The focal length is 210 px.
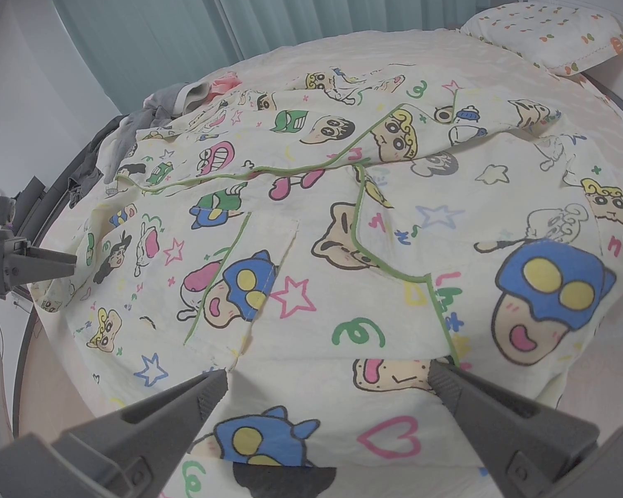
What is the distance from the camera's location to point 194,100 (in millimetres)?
441

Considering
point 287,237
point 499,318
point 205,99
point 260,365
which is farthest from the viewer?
point 205,99

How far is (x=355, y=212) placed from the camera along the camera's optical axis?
0.107m

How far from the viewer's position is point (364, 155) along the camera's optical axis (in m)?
0.138

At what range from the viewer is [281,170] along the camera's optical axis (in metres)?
0.161

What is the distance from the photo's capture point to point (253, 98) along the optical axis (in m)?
0.269

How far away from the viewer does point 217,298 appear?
0.116 metres

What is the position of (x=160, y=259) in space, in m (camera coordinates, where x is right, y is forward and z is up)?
(-0.121, 0.152, -0.007)

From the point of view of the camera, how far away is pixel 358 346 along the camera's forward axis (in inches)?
3.03

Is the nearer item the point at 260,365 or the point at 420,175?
the point at 260,365

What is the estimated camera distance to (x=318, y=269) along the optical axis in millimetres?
105

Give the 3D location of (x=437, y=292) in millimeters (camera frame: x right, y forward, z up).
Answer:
(49, 75, -17)

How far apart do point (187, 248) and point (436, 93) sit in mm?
255

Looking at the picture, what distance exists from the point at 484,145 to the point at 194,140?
343 millimetres

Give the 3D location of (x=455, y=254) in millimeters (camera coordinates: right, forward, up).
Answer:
(59, 77, -2)

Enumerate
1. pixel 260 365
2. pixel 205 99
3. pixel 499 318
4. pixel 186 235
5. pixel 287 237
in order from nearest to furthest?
pixel 499 318 < pixel 260 365 < pixel 287 237 < pixel 186 235 < pixel 205 99

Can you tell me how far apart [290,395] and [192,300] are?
3.36 inches

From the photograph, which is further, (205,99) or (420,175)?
(205,99)

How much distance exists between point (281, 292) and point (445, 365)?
8.0cm

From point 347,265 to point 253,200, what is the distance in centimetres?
9.0

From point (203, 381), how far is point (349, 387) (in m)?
0.057

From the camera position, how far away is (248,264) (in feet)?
0.406

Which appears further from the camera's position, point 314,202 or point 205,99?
point 205,99
